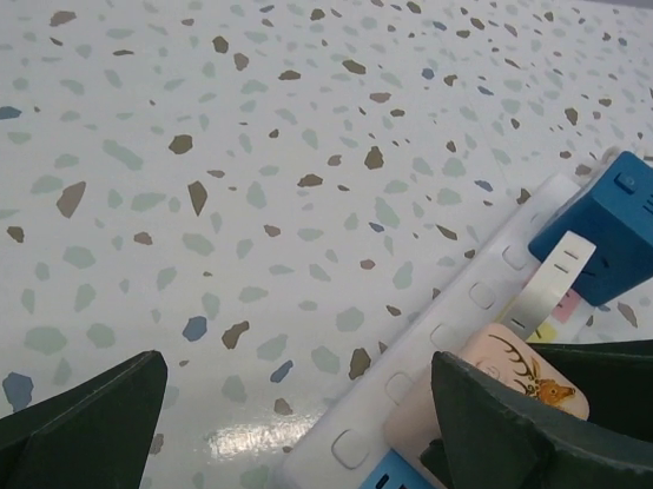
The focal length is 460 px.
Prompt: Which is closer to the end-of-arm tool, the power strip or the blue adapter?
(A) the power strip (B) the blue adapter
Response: (A)

